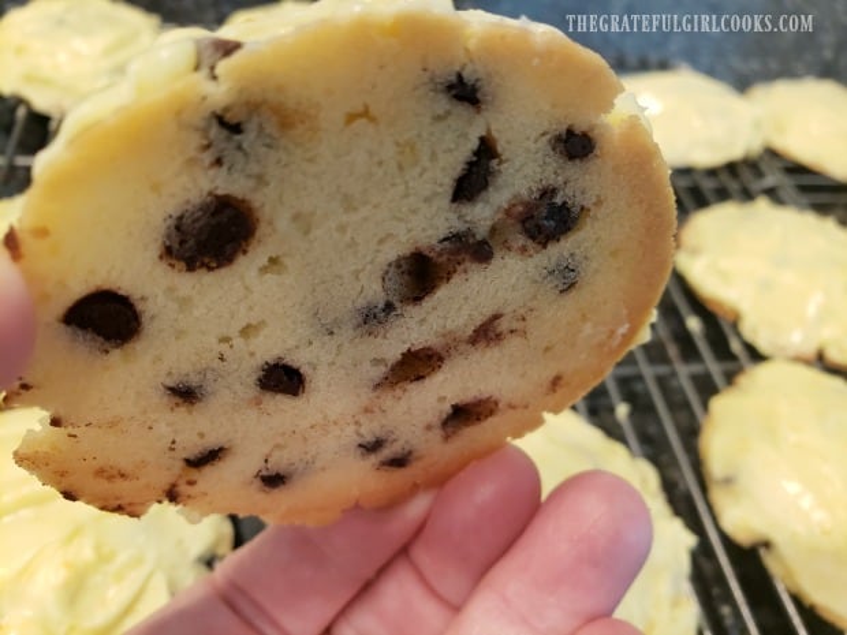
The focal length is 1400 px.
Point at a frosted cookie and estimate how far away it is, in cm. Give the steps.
Pixel: (697, 118)
Opposite edges: (622, 77), (760, 152)
Apparent size = sqrt((760 - 622)**2 + (152 - 77)**2) = 157 px
Physical size ~ 7.2 cm
Distance = focal length * physical size / apparent size = 1400 * 7.2 / 157 = 64.2 cm
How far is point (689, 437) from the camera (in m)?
0.513
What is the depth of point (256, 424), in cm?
34.8
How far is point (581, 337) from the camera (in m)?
0.365
